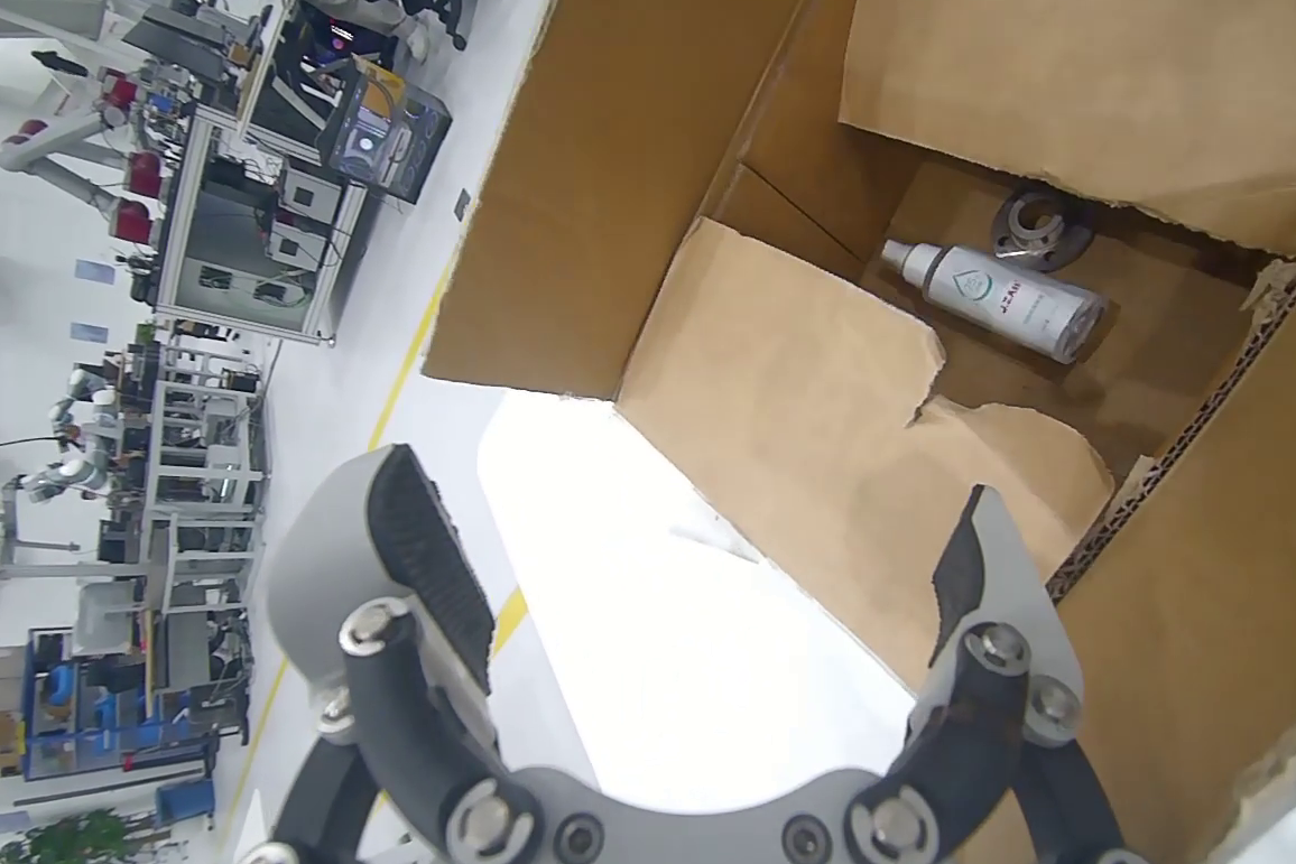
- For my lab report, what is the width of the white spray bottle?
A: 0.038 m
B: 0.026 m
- A
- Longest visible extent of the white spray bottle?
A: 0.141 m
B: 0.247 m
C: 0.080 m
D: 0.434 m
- A
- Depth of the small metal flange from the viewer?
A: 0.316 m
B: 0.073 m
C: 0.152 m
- A
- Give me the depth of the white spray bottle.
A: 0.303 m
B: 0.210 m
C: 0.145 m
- A
